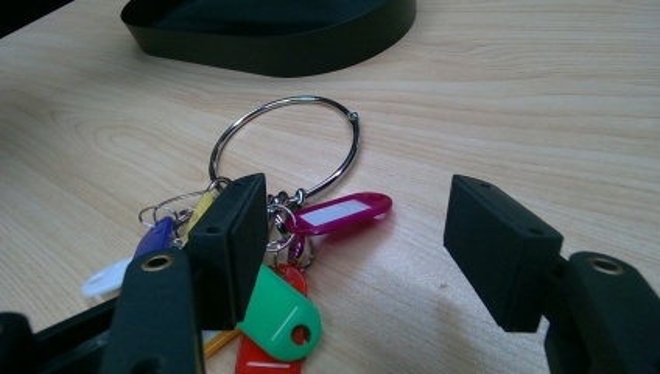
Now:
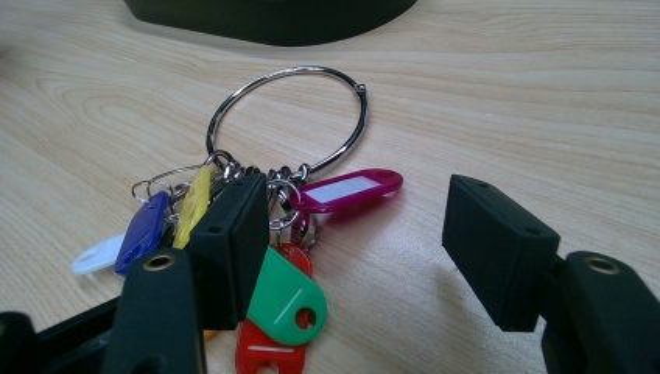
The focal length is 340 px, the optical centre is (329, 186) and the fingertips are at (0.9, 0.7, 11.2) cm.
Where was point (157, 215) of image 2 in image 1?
[163, 239]
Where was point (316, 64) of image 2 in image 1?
[312, 94]
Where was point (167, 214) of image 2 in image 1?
[172, 237]
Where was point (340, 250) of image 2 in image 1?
[333, 270]
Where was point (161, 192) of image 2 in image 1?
[166, 217]
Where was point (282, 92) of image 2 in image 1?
[280, 121]
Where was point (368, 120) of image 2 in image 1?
[361, 146]
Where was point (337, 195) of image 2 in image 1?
[331, 217]
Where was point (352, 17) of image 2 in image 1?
[345, 50]
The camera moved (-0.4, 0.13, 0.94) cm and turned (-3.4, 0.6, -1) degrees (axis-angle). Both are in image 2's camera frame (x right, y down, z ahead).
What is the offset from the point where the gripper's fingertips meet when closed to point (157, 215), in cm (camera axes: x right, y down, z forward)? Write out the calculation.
Match in image 1: (163, 239)
Lens distortion: small
Corrected for the turn = (163, 239) rotated by (3.4, -0.6, 1) degrees = (159, 216)
Shift in x = 159 − 157 = 2 px, too small to triangulate
Depth ≈ 13.5 cm
Right of the camera = (x − centre x) × depth / focal length = (157 − 329) × 13.5 / 340 = -6.8 cm
Down from the camera = (y − centre y) × depth / focal length = (215 − 186) × 13.5 / 340 = 1.2 cm
From the fingertips = (right, down, depth) − fingertips = (-6.8, 1.2, 13.5) − (0.9, 0.7, 11.2) = (-7.7, 0.5, 2.3) cm
Is that point where the fingertips would close? no
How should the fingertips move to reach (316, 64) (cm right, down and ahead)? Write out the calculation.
Match in image 1: (312, 94)
Lens distortion: small
Corrected for the turn = (312, 94) rotated by (3.4, -0.6, 1) degrees = (310, 72)
Shift in y = 72 − 64 = 8 px, too small to triangulate
Depth ≈ 20.3 cm
Right of the camera = (x − centre x) × depth / focal length = (316 − 329) × 20.3 / 340 = -0.8 cm
Down from the camera = (y − centre y) × depth / focal length = (64 − 186) × 20.3 / 340 = -7.3 cm
From the fingertips = (right, down, depth) − fingertips = (-0.8, -7.3, 20.3) − (0.9, 0.7, 11.2) = (-1.7, -8.0, 9.1) cm
Is that point where the fingertips would close? no
